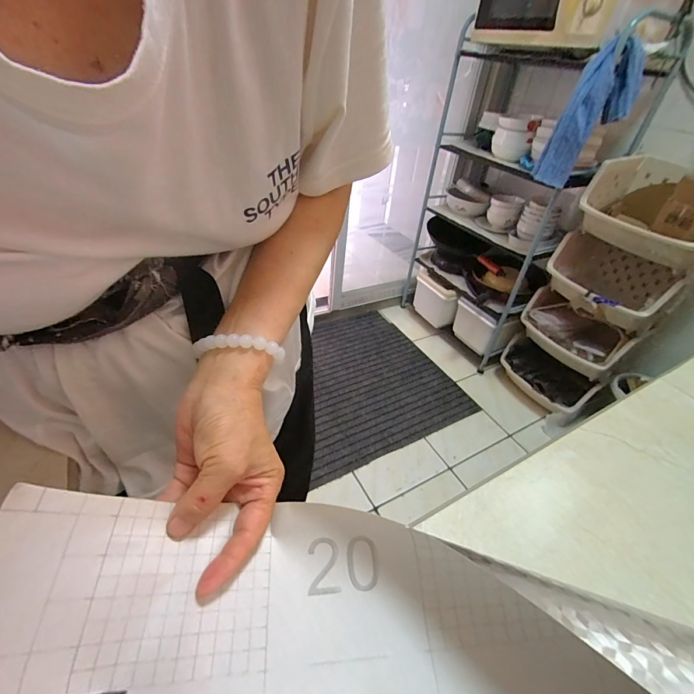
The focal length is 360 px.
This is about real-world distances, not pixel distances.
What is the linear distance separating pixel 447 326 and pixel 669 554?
1442 mm

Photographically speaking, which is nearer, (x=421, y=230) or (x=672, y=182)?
(x=672, y=182)

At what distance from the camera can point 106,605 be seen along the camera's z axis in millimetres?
196

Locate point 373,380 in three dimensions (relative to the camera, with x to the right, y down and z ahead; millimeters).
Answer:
(111, 141, 1495)

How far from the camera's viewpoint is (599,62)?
2.962 feet

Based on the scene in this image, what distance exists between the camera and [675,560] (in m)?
0.28

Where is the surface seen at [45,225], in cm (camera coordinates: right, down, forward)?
(-15.2, -6.1, 17.9)

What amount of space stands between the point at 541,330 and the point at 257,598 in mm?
1347

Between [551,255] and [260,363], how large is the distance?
1341mm

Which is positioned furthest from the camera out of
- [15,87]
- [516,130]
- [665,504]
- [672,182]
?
[516,130]

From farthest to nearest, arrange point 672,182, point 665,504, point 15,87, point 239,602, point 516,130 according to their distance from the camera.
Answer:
point 516,130 > point 672,182 > point 665,504 > point 239,602 > point 15,87

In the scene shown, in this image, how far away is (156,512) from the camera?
0.23 m

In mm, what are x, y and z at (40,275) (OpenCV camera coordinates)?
(-170, -40, 197)

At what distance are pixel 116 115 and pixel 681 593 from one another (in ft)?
1.50

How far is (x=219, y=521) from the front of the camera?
243 millimetres

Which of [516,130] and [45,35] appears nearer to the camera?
[45,35]

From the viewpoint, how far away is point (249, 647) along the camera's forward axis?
0.21 m

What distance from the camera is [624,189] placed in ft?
3.87

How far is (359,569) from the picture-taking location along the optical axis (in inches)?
9.52

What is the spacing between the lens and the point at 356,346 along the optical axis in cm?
164.6

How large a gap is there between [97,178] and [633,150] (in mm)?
1547

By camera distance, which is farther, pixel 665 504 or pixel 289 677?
pixel 665 504

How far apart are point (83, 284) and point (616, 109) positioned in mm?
1250
